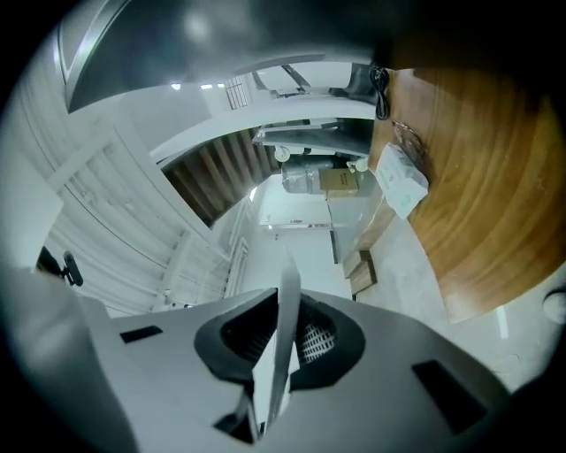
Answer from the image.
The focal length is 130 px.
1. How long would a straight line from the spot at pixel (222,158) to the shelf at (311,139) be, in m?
1.75 meters.
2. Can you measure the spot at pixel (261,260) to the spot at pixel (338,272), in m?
1.86 meters.
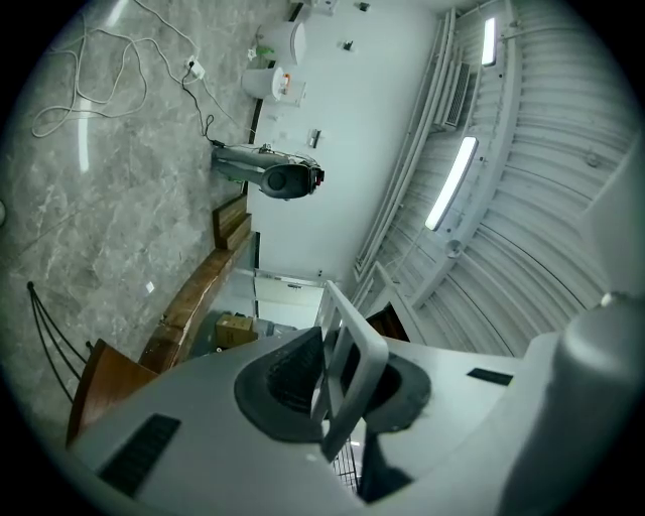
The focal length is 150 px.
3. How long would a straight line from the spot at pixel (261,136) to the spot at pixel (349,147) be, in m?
1.44 meters.
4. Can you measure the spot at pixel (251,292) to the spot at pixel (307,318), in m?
2.02 meters.
